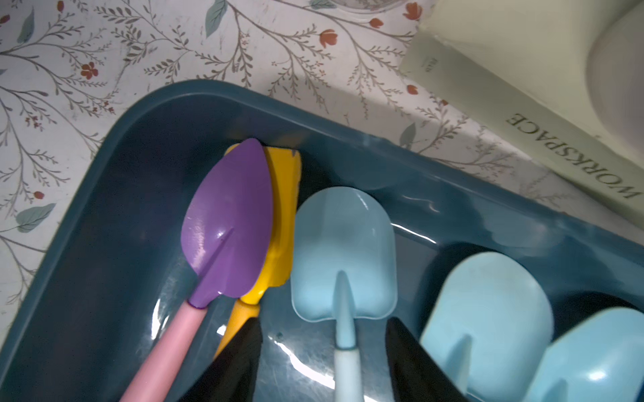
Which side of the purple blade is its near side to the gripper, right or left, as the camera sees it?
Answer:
Right
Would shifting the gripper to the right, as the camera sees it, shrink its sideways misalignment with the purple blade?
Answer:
No
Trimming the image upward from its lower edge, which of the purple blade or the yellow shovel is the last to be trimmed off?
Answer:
The yellow shovel
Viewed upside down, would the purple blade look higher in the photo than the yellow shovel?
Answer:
Yes
